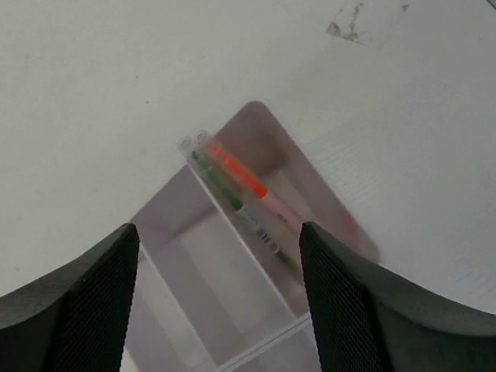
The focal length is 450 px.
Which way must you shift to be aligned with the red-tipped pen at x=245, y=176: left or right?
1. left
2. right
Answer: 2
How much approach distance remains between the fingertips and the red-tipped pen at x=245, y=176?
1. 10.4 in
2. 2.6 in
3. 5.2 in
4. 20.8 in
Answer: 2
